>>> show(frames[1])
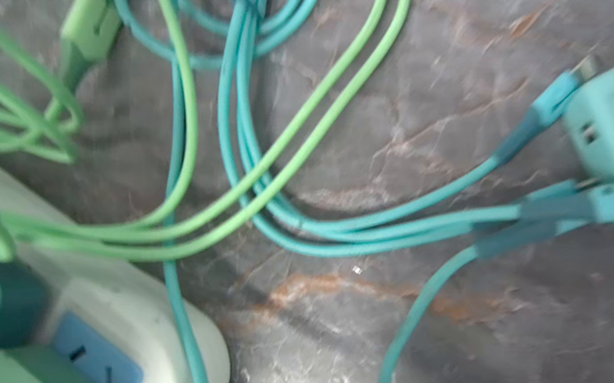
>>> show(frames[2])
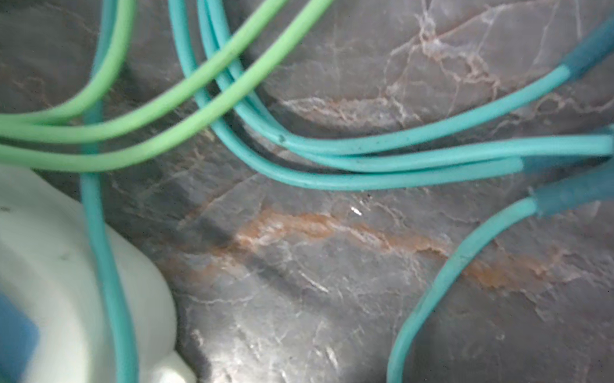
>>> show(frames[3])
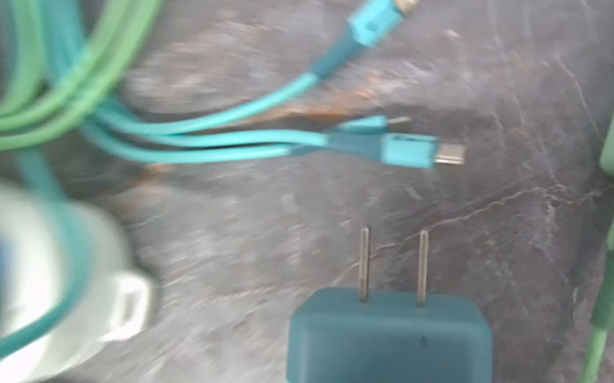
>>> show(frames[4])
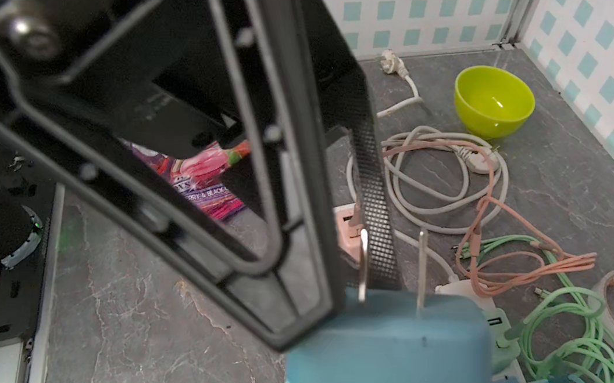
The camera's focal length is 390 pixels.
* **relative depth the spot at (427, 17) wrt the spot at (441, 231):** 26 centimetres
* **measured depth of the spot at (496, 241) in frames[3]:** 11 centimetres
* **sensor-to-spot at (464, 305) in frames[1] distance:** 12 centimetres
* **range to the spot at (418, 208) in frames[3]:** 12 centimetres
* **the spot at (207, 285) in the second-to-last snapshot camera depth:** 14 centimetres
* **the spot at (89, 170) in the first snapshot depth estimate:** 18 centimetres
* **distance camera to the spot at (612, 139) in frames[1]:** 9 centimetres
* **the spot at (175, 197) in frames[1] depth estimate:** 15 centimetres
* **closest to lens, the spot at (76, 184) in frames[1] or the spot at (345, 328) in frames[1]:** the spot at (345, 328) in frames[1]
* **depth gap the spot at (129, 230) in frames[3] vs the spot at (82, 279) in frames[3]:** 4 centimetres
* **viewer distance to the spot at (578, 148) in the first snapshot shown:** 11 centimetres
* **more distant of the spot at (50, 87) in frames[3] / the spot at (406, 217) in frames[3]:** the spot at (50, 87) in frames[3]
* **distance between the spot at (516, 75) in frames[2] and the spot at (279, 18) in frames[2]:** 6 centimetres
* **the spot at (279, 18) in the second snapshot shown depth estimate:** 11 centimetres
